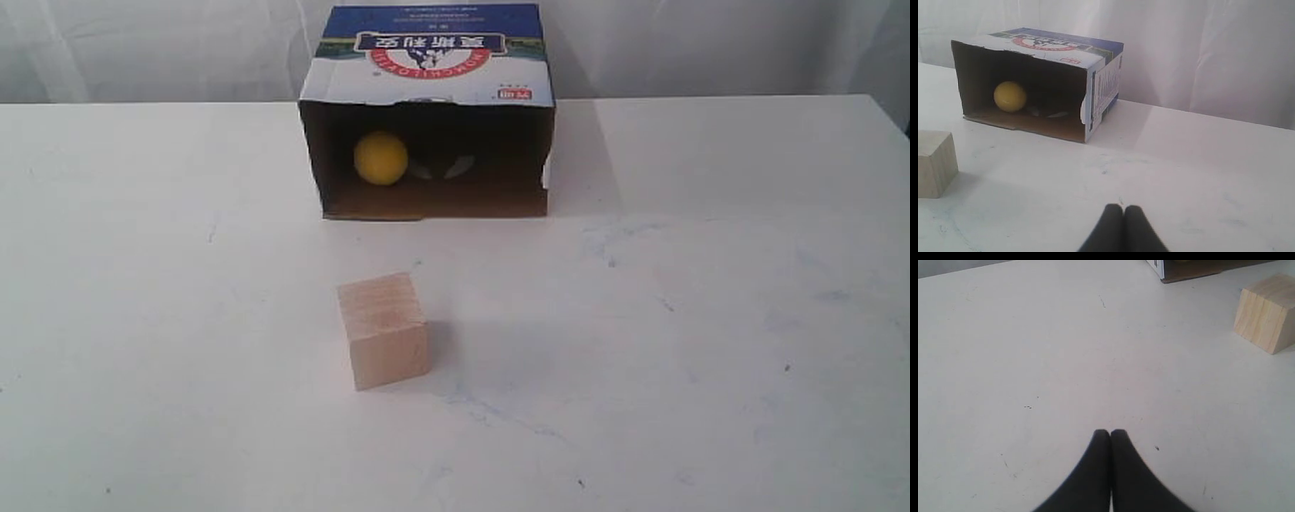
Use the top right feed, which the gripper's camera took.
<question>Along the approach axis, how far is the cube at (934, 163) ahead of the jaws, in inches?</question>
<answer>9.7</answer>
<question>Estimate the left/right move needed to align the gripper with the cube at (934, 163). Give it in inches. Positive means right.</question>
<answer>-8.6</answer>
